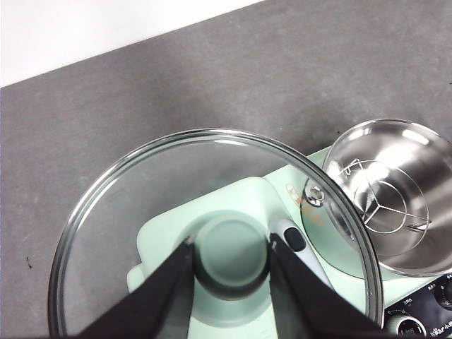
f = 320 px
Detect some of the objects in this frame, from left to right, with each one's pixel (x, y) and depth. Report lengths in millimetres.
1. stainless steel pot: [397, 174], 377 mm
2. black control panel: [427, 311], 342 mm

